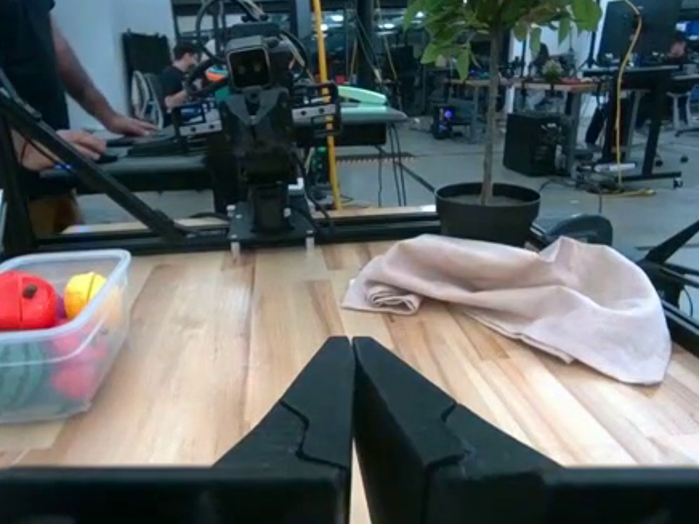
What's the distance from my viewpoint to the surface at 412,20? Answer in millimetres. Roughly is fine. 552 mm
farther from camera: the surface at 667,12 or the surface at 353,303? the surface at 667,12
I want to know how far the surface at 491,327 is from the surface at 412,20. Answer in millimetres. Roughly is fine. 327 mm
Estimate depth: the surface at 600,348. Answer in millimetres. Roughly is fine. 459 mm
Estimate how far from the lens the surface at 181,221 is. Answer in millimetres. Roughly is fine. 885 mm
quick q: the surface at 257,273 under 400 mm from the cam? Answer yes or no. no
